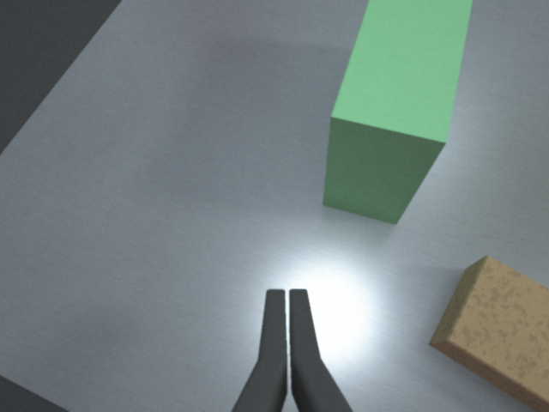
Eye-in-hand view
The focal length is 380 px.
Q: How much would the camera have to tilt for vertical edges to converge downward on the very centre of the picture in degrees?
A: about 24°
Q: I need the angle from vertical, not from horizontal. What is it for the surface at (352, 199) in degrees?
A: about 0°
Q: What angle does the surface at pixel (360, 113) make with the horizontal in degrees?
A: about 0°
